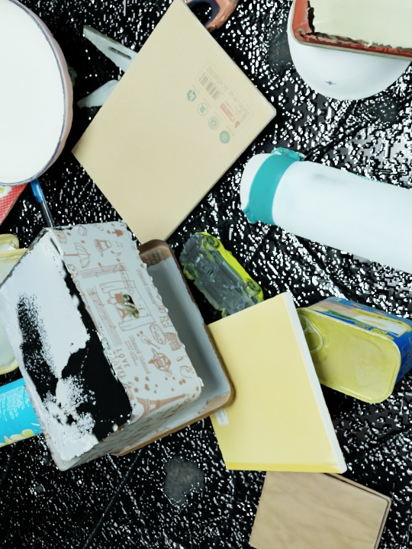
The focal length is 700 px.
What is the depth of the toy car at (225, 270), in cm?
67.4
